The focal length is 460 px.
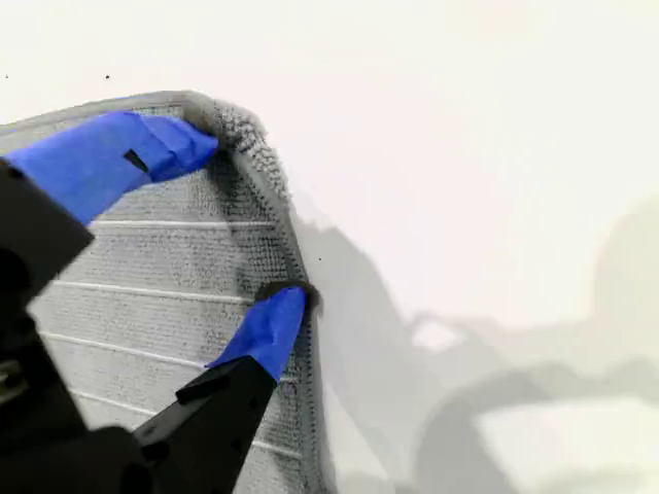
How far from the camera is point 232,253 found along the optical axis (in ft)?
0.503

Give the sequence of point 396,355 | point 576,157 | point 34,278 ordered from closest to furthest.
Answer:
point 34,278 < point 576,157 < point 396,355

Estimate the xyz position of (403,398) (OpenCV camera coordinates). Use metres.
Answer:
(0.021, 0.046, 0.140)

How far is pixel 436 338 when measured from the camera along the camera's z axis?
13.0 cm

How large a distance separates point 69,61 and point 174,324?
0.102 meters

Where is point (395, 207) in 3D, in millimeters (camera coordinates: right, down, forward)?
(17, -11, 126)

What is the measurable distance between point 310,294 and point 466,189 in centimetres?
5.8

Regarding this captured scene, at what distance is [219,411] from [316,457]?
80 mm

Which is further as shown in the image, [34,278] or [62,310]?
[62,310]

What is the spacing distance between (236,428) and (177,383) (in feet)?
0.317

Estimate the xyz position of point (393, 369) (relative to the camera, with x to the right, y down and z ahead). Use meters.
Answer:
(0.018, 0.037, 0.139)

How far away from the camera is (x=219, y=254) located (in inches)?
6.14

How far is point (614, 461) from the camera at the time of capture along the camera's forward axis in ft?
0.381

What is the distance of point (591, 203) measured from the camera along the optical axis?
0.104 metres

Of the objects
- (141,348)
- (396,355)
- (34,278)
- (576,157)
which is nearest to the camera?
(34,278)

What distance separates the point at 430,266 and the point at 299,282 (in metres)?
0.041

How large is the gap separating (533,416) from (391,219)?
6.4 centimetres

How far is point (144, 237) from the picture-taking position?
17.0cm

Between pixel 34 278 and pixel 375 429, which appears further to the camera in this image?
pixel 375 429

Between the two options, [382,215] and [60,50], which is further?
[60,50]

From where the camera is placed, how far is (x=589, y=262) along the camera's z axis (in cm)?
10.7

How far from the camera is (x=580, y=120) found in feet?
0.331

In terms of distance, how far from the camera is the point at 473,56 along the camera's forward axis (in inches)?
4.24
